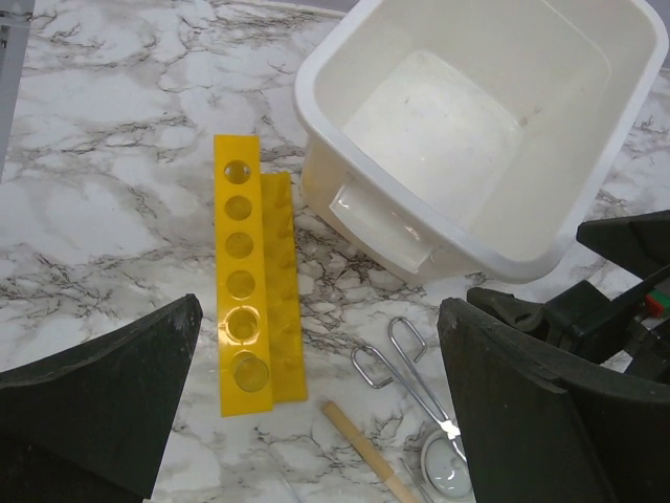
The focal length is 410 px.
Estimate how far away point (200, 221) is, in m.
0.420
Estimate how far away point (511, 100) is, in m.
0.536
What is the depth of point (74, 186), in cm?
40.2
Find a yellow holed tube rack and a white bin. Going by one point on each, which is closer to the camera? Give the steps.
Yellow holed tube rack: pixel (262, 367), depth: about 31.3 cm
White bin: pixel (468, 123), depth: about 52.2 cm
Compare the depths: 31.3 < 52.2
Closer to the camera: yellow holed tube rack
